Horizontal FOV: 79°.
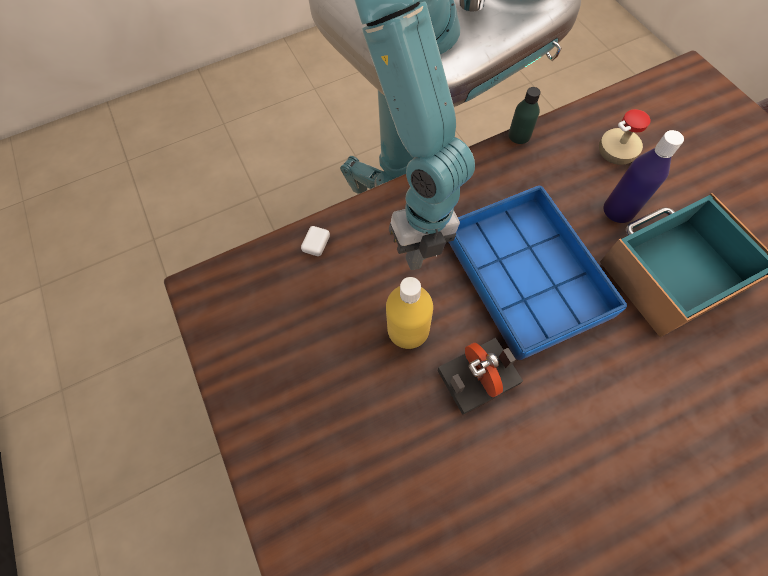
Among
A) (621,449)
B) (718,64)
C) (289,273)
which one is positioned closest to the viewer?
(621,449)

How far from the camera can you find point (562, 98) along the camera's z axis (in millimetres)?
2099

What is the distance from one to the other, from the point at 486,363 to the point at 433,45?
46.8 centimetres

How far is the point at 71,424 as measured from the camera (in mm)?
1567

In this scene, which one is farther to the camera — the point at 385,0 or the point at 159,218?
the point at 159,218

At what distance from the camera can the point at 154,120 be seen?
6.972ft

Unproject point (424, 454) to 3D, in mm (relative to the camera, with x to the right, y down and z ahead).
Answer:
(69, 286, 793)

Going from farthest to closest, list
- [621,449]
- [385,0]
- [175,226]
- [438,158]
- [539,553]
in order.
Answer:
[175,226]
[621,449]
[539,553]
[438,158]
[385,0]

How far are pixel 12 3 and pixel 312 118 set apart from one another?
45.67 inches

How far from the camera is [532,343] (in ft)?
2.837

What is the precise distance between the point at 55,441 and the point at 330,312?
4.160ft

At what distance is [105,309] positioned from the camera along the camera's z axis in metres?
1.739

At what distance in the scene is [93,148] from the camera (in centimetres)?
206.8

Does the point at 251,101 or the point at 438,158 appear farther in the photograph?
the point at 251,101

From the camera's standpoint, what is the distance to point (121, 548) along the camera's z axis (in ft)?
4.617

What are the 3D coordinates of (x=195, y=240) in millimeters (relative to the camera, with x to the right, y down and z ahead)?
(-755, -190, 1851)

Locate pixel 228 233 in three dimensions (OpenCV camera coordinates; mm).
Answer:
(-625, -219, 1860)

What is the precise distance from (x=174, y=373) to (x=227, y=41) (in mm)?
1591

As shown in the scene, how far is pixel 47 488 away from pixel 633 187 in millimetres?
1864

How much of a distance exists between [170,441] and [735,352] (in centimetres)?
156.5

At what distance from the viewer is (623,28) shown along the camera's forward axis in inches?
89.54

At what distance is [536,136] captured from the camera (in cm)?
107.2

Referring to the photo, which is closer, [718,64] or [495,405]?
[495,405]
